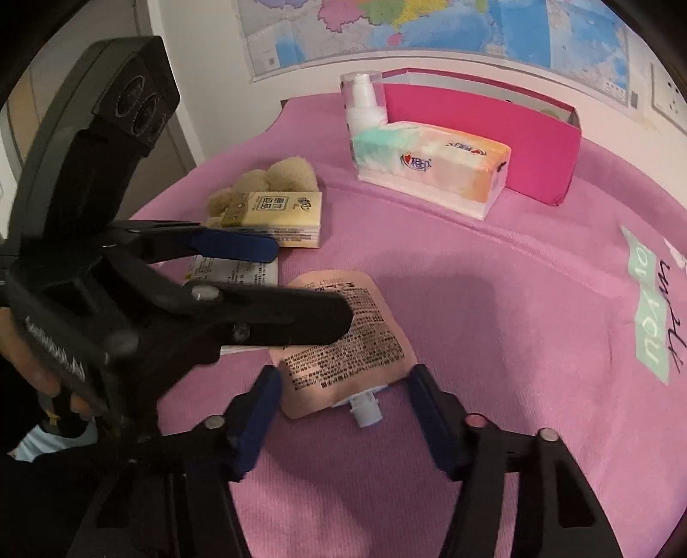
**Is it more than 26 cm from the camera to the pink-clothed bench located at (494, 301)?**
nope

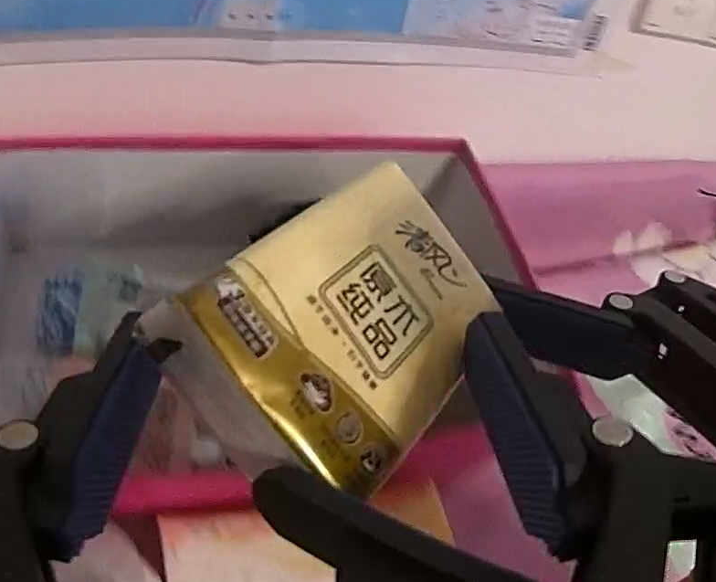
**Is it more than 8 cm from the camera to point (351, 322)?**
yep

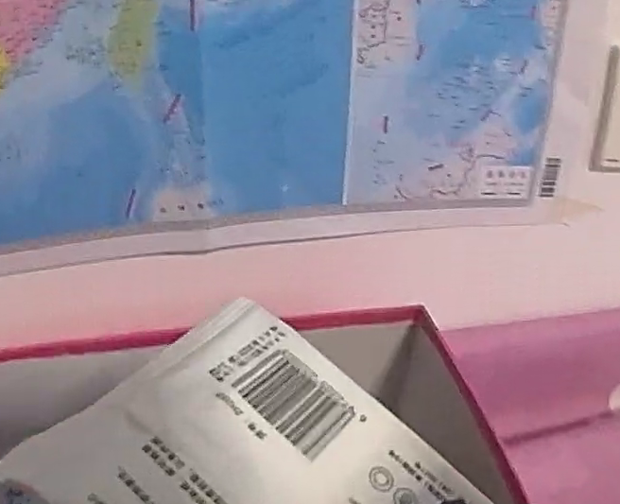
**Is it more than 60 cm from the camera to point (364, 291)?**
nope

